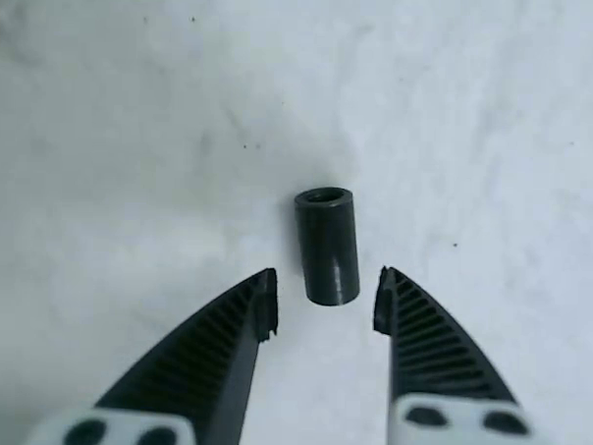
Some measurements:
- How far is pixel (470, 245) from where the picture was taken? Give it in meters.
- 0.155 meters
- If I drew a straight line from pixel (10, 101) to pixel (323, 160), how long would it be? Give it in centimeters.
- 9.7 centimeters
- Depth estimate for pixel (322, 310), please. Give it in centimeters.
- 16.3 centimeters
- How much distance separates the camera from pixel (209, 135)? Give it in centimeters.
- 14.1 centimeters
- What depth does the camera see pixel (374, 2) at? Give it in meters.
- 0.129 meters
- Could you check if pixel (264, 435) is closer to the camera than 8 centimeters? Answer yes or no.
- No
